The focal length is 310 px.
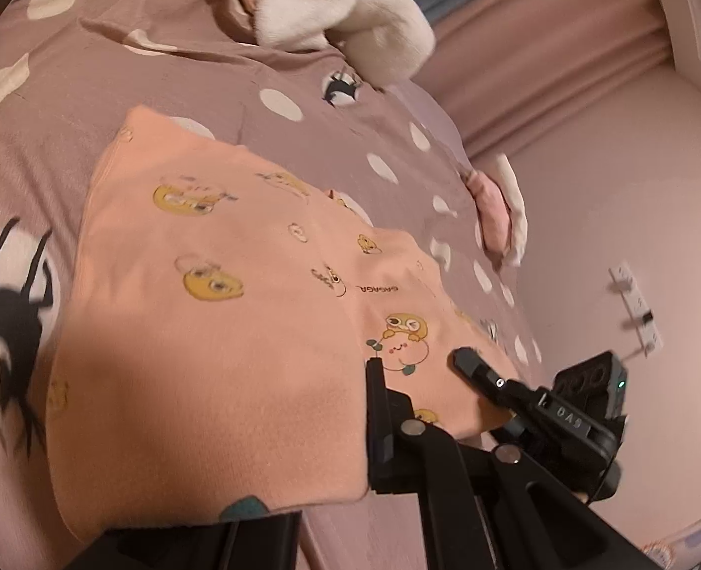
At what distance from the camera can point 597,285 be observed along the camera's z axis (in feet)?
3.10

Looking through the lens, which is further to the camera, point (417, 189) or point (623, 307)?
point (623, 307)

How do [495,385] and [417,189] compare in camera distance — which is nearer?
[495,385]

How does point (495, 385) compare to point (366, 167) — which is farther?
point (366, 167)

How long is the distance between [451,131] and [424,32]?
783mm

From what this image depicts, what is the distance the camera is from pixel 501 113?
1241 millimetres

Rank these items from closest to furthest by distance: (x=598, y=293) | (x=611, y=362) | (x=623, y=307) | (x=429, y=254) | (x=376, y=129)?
1. (x=611, y=362)
2. (x=429, y=254)
3. (x=376, y=129)
4. (x=623, y=307)
5. (x=598, y=293)

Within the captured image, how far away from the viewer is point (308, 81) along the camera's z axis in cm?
40.3

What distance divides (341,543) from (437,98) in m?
1.52

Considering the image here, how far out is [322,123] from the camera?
378mm

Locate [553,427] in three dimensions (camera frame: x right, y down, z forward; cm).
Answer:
(12.2, 8.6, 14.0)

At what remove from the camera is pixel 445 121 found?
3.539 ft

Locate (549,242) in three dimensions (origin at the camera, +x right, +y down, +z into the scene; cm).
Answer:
(89.3, -19.5, 115.6)

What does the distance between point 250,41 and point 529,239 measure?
1.35 meters

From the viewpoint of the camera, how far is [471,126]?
131.4cm

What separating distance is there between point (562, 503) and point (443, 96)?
1.50 m

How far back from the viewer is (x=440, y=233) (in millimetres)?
500

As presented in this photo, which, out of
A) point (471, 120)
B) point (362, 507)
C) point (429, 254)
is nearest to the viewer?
point (362, 507)

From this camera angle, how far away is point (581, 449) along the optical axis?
123 millimetres

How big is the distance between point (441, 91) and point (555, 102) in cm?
67.3

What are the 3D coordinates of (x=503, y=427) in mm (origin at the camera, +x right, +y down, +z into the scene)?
(115, 109, 193)

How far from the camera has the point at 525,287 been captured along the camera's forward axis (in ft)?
3.82

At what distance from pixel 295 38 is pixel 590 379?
548 mm
